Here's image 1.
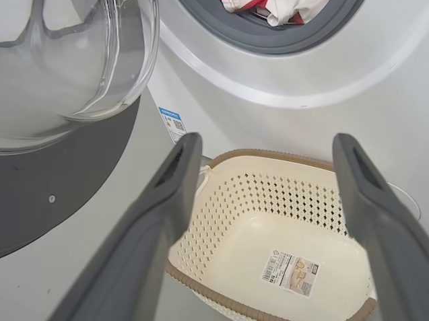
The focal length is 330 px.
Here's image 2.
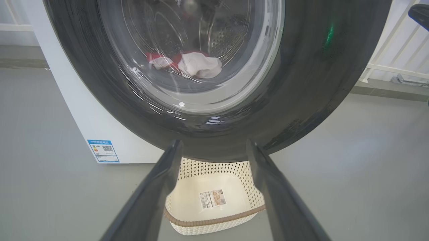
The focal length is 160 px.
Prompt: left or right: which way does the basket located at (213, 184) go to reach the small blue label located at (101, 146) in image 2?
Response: left

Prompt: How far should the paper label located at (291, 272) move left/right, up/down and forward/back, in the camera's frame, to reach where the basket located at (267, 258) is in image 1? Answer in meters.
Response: 0.038 to the left, 0.010 up, 0.029 forward

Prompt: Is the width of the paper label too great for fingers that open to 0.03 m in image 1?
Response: yes

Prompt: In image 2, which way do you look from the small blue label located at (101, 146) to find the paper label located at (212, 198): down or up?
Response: down

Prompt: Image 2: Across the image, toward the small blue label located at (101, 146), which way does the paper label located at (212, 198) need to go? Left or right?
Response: left

